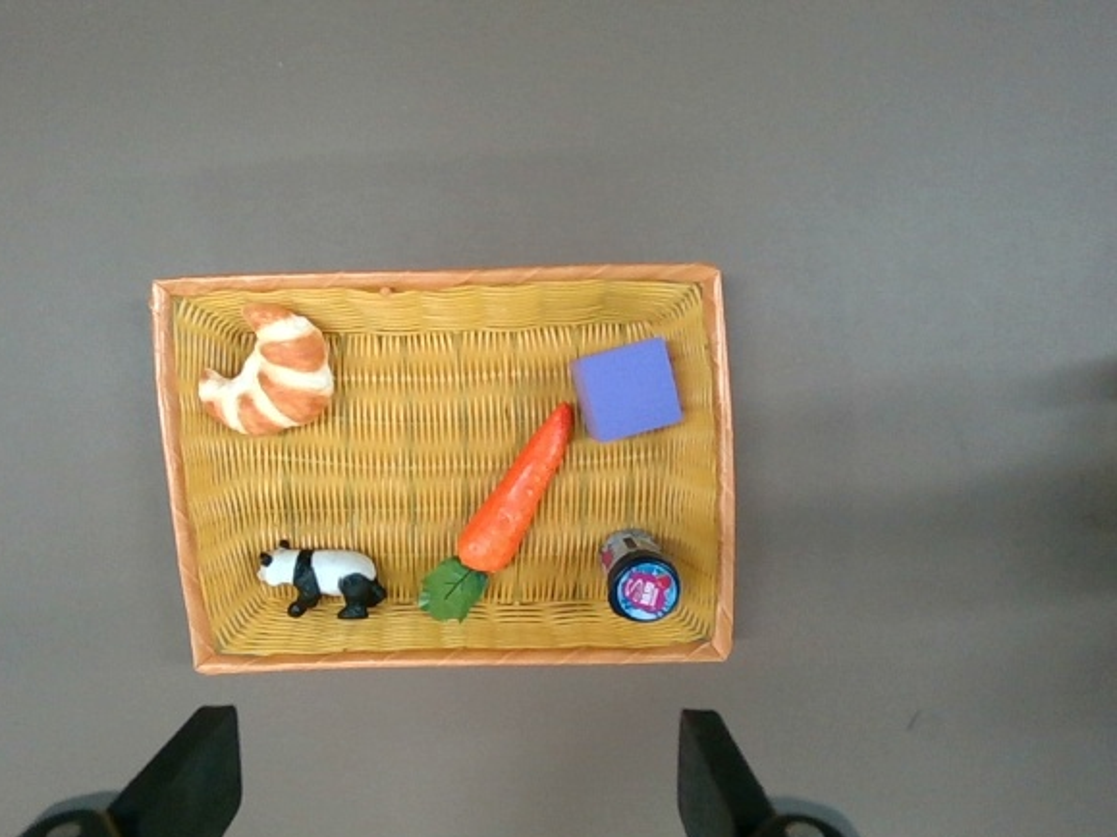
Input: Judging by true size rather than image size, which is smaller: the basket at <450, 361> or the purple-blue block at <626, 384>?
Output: the purple-blue block
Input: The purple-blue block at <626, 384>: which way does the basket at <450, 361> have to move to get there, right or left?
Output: right
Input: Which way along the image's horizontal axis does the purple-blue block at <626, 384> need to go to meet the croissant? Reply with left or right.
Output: left
